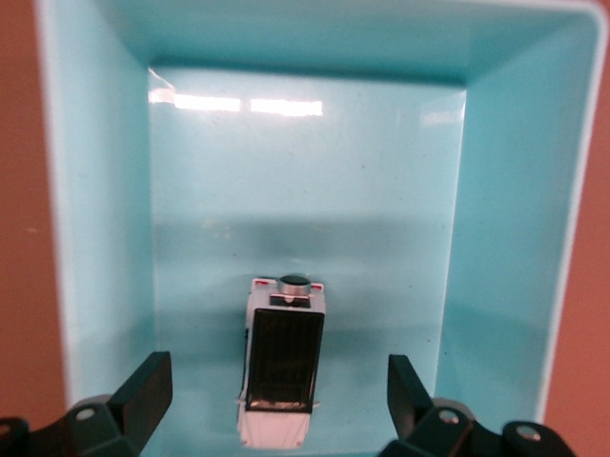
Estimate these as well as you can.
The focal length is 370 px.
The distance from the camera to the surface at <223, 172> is 25.3 centimetres.
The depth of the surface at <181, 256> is 25.9 centimetres.
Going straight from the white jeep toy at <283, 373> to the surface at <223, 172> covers 13.7 centimetres.
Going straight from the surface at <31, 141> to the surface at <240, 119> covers 13.6 centimetres.
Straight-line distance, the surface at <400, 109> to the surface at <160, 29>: 15.9 centimetres.
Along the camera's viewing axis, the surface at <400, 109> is 25.8 centimetres out.
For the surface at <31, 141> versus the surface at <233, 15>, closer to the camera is the surface at <233, 15>.
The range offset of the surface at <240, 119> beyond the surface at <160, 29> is 4.8 centimetres.
